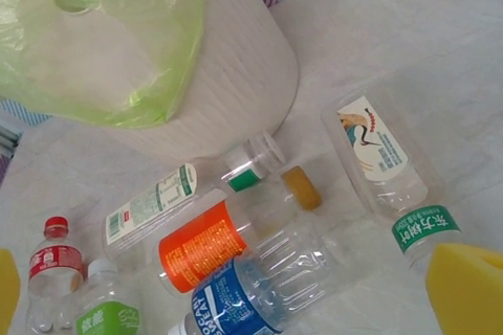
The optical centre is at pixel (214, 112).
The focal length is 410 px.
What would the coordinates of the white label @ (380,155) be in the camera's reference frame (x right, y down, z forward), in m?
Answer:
[0.122, 0.032, 0.301]
